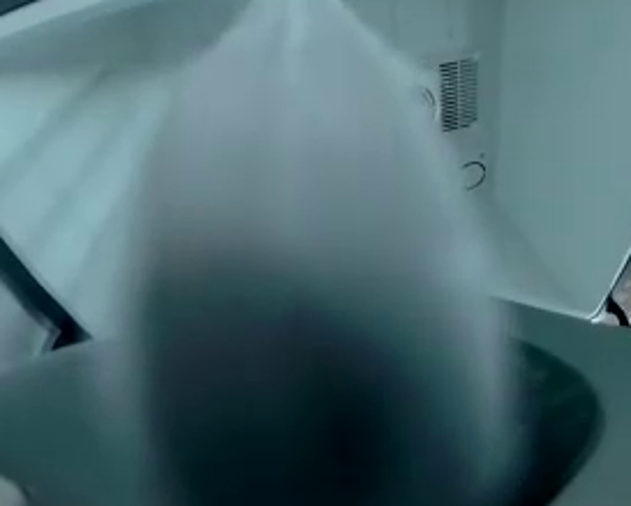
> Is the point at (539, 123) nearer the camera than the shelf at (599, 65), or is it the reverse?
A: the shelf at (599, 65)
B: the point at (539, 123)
A
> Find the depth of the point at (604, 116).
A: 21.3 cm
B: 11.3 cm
A
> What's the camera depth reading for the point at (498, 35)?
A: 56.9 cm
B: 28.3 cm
B
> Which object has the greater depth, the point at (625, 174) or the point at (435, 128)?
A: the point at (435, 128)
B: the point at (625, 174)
A
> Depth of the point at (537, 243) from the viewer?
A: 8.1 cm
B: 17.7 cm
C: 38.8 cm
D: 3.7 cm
C
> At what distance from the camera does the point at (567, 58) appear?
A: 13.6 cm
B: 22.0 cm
B
